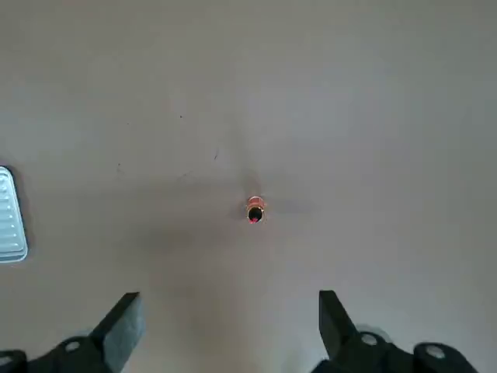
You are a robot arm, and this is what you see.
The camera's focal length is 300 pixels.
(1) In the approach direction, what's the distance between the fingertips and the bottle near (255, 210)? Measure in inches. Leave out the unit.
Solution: 15
